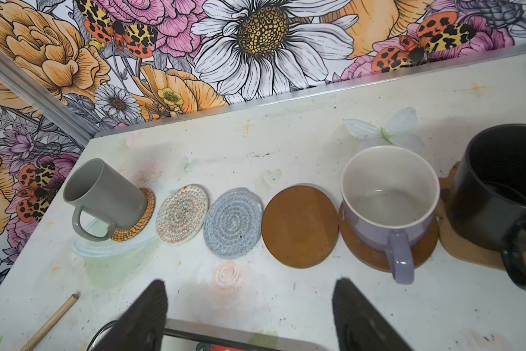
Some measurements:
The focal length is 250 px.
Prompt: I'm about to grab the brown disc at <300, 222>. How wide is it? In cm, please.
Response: 11 centimetres.

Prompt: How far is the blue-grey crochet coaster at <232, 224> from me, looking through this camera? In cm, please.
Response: 40 centimetres.

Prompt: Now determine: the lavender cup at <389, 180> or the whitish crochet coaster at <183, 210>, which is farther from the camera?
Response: The whitish crochet coaster.

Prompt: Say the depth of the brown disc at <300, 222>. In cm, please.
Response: 35 centimetres.

